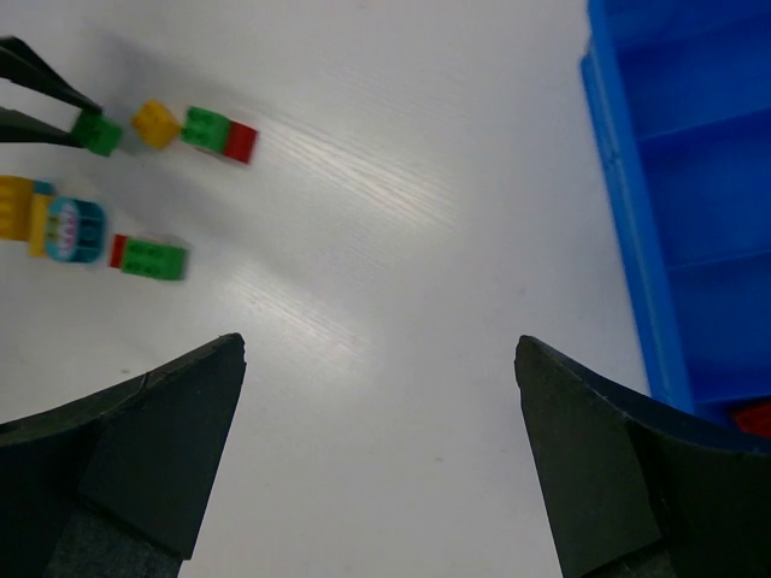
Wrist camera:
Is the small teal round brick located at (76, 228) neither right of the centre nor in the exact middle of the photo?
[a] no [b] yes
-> b
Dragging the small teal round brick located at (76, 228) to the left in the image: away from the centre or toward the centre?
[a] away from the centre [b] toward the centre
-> a
